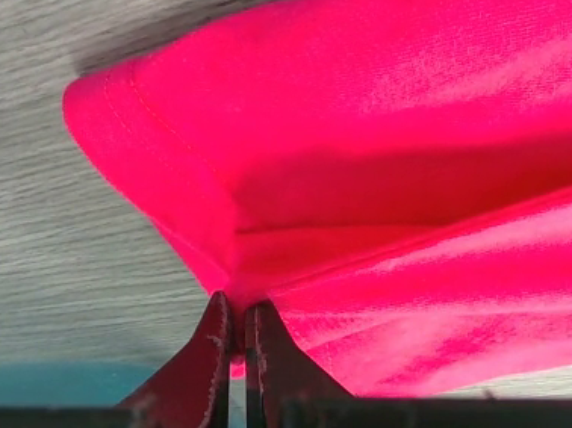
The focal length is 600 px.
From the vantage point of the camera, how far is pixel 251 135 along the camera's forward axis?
13.9 centimetres

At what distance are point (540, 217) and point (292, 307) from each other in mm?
68

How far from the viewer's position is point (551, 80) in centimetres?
12.6

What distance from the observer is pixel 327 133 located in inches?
5.44

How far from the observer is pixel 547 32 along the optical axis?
0.384ft

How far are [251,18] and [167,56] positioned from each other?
0.066ft

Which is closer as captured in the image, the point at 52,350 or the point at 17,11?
the point at 17,11

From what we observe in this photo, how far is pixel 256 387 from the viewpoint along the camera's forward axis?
0.289ft

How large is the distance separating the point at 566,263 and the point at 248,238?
0.086m

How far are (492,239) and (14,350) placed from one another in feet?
0.616

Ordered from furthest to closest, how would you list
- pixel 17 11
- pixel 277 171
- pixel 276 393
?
pixel 277 171, pixel 17 11, pixel 276 393

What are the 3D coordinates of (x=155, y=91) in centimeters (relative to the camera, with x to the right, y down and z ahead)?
(-2.9, -2.7, 13.2)

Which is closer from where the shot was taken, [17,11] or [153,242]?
[17,11]

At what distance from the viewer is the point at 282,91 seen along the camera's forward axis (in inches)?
5.04

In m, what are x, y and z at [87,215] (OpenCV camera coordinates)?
(-0.059, 0.000, 0.174)

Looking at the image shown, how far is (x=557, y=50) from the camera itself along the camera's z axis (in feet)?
0.394

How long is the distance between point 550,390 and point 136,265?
169 millimetres

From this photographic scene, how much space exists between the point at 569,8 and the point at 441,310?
8.8 cm

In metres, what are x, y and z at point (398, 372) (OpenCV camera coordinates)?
(0.038, 0.054, 0.203)

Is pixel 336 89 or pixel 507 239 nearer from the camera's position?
pixel 336 89

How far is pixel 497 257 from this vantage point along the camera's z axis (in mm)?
162

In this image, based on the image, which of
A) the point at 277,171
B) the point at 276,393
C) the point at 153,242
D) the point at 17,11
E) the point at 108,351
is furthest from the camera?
the point at 108,351

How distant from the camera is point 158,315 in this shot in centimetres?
21.1
